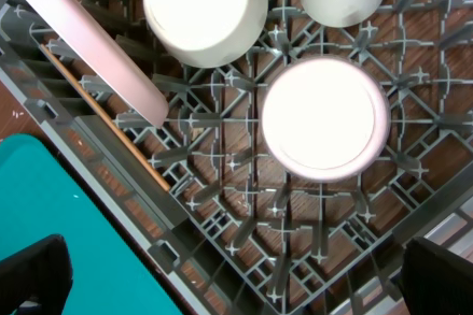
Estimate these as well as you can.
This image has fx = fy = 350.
<question>does the gripper need to shift right to line up with the thin wooden stick</question>
<answer>no</answer>
<question>Estimate how much forward motion is left before the fingertips come level with the thin wooden stick. Use mm. No need to be exact.</question>
<answer>333 mm from the fingertips.</answer>
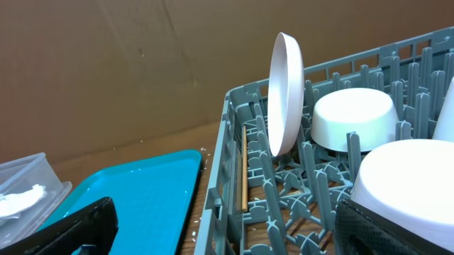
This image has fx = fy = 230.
<question>does the gripper need to shift right to line up with the thin wooden stick</question>
<answer>yes</answer>
<question>Estimate how much forward motion is left before the fingertips come level with the white plate located at (284, 134). Use mm. No need to be exact.</question>
<answer>183 mm from the fingertips.</answer>
